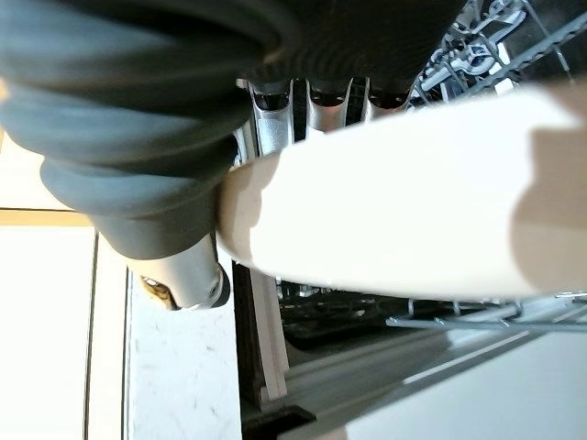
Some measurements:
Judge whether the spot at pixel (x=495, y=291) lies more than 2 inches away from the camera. yep
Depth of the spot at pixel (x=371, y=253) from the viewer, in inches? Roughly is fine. 3
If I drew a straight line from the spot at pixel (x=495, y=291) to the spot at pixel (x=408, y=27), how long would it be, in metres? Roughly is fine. 0.06
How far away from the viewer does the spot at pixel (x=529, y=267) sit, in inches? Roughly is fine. 2
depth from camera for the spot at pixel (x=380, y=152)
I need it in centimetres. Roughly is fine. 6
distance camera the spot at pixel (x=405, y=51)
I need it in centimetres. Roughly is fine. 7
